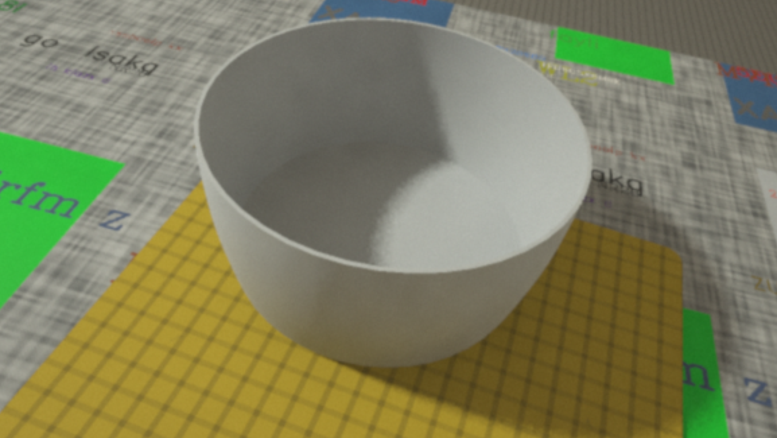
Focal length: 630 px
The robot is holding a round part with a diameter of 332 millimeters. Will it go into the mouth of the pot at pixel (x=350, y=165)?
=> No.
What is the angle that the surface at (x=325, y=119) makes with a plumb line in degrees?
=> 11°.
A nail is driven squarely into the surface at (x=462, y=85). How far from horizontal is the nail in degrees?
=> 5°.
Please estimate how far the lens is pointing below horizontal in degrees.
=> 47°.
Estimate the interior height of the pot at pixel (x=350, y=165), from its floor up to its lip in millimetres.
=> 74 millimeters.
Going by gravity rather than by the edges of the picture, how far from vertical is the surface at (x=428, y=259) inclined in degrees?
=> 90°.
